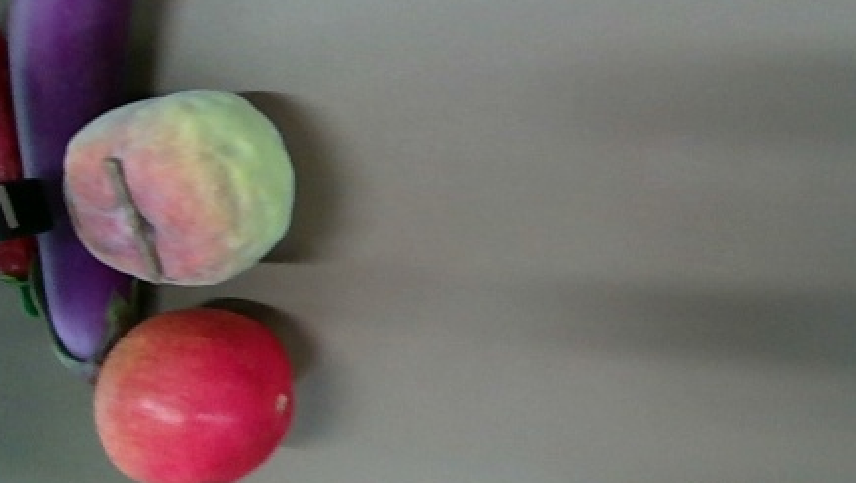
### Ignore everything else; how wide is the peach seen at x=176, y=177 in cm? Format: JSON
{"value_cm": 8.0}

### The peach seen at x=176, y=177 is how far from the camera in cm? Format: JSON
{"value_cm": 25.9}

